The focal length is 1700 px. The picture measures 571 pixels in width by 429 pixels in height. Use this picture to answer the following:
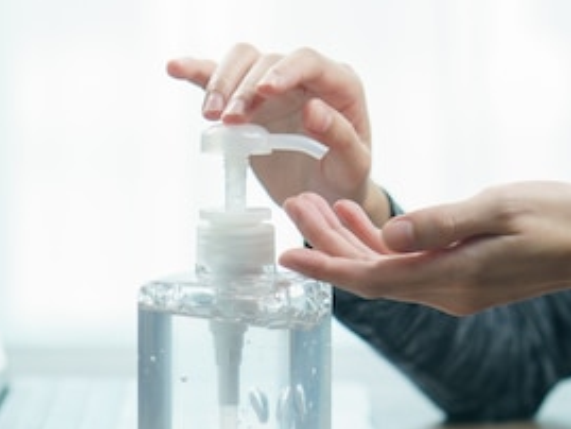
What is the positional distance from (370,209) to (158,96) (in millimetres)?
1950

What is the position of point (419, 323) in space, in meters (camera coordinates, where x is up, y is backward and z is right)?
(-0.07, -1.15, 0.09)

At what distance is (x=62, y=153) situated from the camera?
2986 millimetres

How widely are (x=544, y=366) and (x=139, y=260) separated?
6.14ft

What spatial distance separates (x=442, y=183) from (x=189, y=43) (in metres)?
0.51

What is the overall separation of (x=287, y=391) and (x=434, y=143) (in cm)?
219

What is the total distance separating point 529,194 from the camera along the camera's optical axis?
2.66 ft

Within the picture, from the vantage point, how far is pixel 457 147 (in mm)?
2976

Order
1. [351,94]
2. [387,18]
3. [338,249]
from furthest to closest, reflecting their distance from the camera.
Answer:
[387,18] → [351,94] → [338,249]

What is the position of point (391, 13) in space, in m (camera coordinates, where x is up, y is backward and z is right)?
(0.35, -2.94, 0.18)

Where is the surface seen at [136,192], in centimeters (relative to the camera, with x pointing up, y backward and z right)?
(4, -298, -26)

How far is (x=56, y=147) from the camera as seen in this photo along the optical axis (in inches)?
118

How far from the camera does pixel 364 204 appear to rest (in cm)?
104

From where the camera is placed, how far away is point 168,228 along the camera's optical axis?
9.84 ft

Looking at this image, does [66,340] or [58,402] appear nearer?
[58,402]

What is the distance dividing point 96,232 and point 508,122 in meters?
0.75

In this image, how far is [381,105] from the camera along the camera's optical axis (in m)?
2.97

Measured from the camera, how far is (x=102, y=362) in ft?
4.35

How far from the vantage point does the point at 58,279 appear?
3024mm

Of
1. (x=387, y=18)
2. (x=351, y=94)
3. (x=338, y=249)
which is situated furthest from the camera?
(x=387, y=18)

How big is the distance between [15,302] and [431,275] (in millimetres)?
2280

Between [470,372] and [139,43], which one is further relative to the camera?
[139,43]

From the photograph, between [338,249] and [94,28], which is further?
[94,28]
